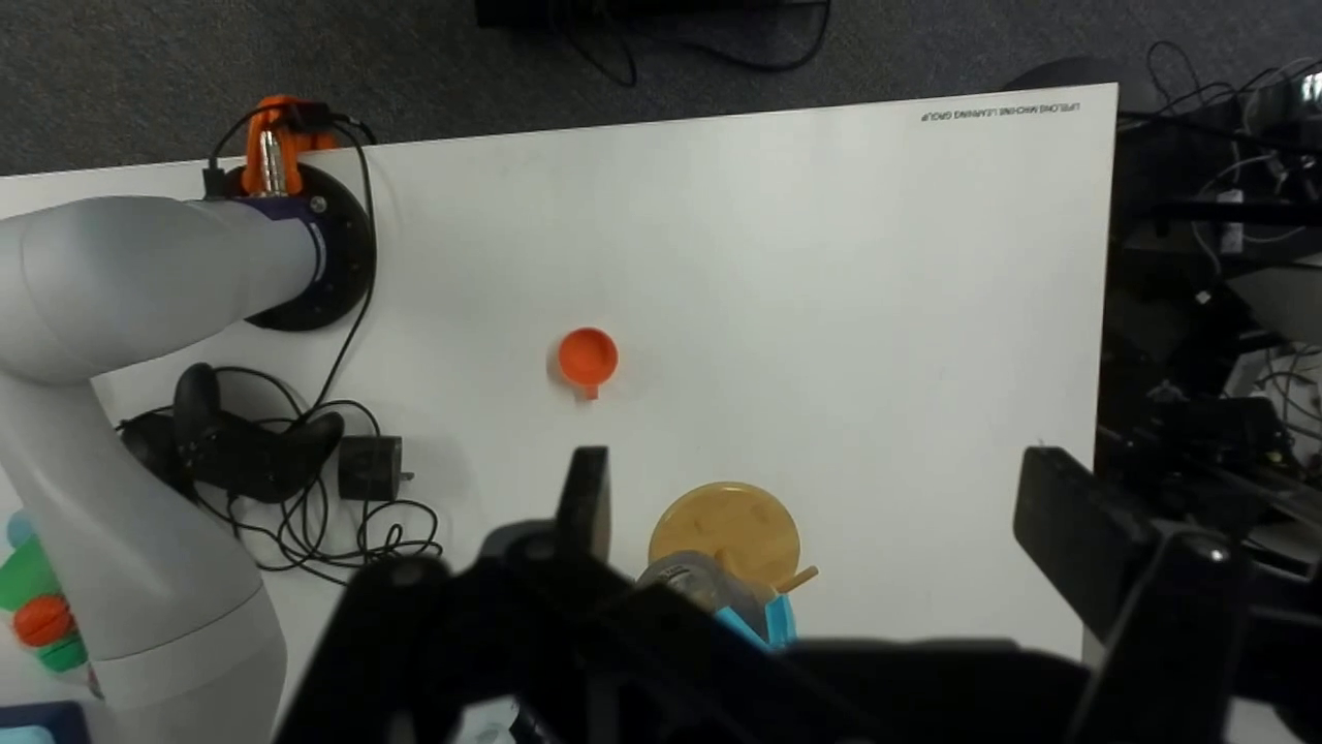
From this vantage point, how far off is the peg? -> 32.9 inches
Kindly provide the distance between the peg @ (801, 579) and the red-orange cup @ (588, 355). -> 13.5 inches
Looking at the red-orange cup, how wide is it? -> 2.4 inches
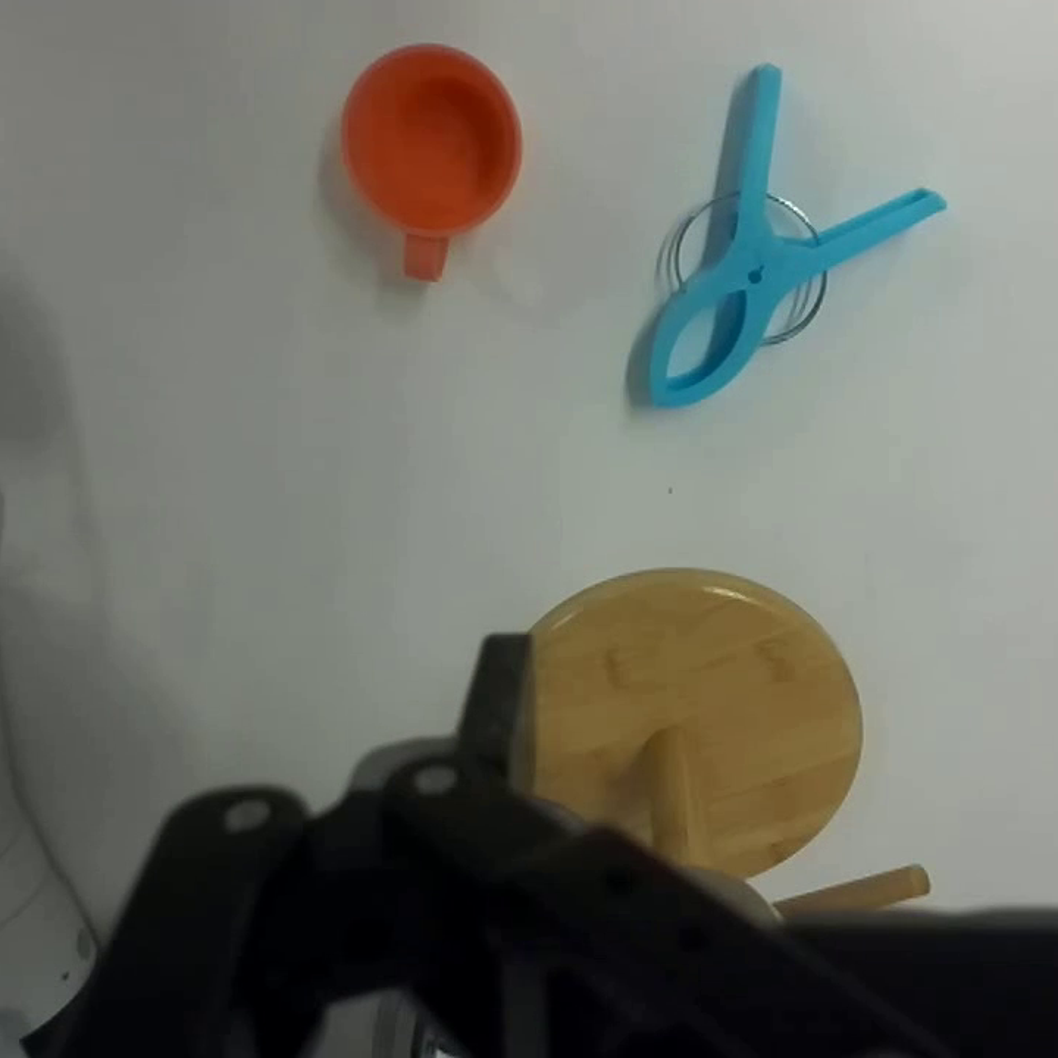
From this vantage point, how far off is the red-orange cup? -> 14.5 inches
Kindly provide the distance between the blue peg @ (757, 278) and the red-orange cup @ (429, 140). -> 4.9 inches
